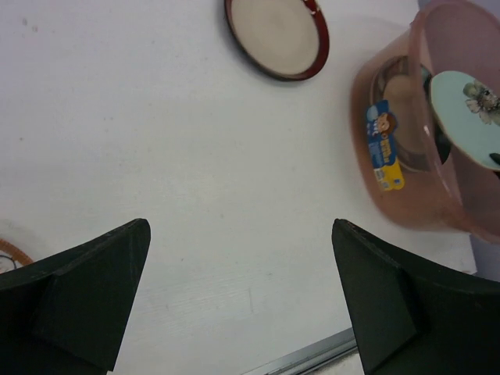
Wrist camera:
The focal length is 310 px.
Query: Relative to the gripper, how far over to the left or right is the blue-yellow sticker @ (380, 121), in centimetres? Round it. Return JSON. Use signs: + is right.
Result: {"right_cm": 21}
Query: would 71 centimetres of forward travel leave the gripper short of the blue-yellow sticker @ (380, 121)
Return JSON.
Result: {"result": false}
